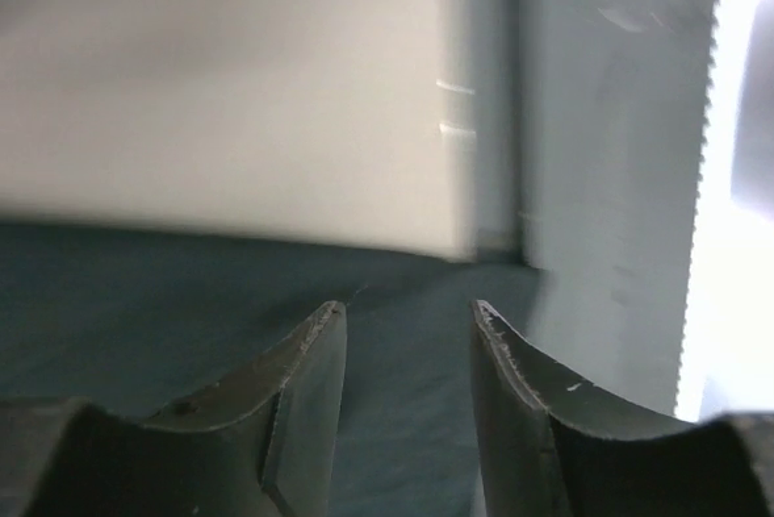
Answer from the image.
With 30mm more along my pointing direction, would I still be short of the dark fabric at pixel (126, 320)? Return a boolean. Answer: True
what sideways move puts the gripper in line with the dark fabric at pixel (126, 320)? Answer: 140mm to the left.
